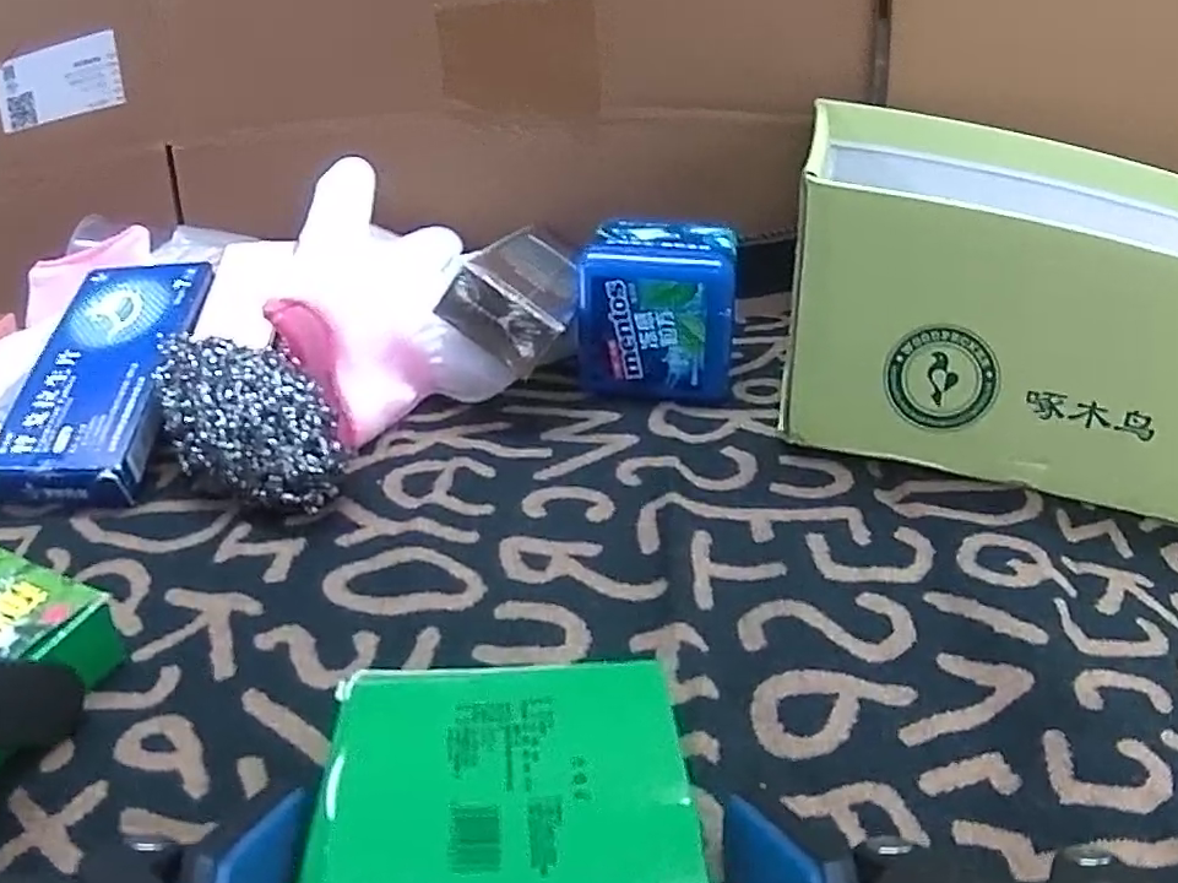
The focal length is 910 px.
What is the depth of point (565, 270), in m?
0.341
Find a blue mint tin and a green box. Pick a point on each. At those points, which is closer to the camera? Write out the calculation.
Blue mint tin: at (655, 283), depth ≈ 29.4 cm
Green box: at (505, 825), depth ≈ 13.2 cm
Compare the depths: 13.2 < 29.4
Answer: green box
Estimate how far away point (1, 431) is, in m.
0.274
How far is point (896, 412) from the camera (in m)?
0.260
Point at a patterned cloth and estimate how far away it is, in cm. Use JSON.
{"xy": [1015, 676], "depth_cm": 18.7}
